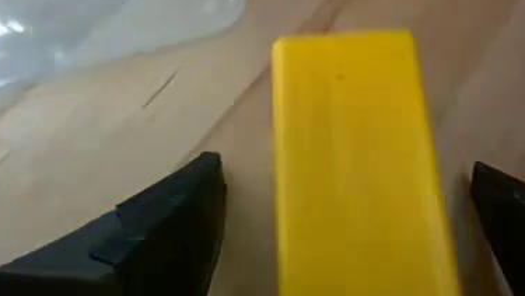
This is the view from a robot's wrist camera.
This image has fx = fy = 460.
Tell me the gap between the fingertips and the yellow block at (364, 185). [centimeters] 3.0 centimeters.
